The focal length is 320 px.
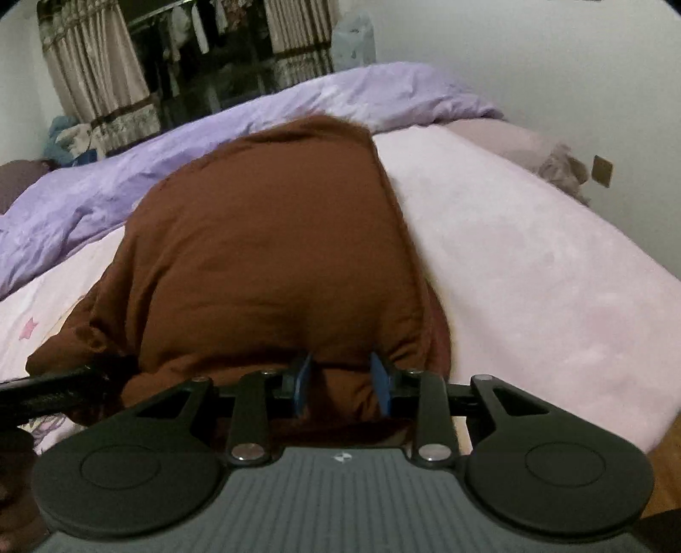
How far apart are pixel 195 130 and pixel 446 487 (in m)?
0.845

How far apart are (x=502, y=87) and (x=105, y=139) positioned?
2.549m

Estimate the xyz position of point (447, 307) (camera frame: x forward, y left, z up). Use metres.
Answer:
(0.222, -0.075, -0.016)

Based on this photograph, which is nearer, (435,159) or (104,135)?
(435,159)

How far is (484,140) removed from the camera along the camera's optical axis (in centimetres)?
47.9

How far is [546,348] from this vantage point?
0.570ft

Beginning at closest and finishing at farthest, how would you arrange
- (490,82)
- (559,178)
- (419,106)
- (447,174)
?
(447,174)
(559,178)
(419,106)
(490,82)

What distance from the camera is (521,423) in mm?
61

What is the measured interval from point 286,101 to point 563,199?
0.648m

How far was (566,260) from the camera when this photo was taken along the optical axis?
224 millimetres

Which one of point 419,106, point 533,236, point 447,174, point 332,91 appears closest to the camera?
point 533,236

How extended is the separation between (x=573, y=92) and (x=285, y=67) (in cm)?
206.7

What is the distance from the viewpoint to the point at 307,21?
1838 mm

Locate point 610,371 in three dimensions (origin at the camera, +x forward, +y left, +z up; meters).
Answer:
(0.144, -0.170, -0.055)

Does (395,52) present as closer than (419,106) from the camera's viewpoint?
No

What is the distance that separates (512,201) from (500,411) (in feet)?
1.009

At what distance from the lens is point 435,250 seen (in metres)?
0.271

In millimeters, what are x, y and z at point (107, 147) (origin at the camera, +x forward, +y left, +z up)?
(1703, 1770, 1030)

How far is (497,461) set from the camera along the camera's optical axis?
5.1cm

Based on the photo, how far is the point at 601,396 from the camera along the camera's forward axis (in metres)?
0.136

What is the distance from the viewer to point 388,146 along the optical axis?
1.613 ft

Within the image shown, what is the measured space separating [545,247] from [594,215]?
0.105 m
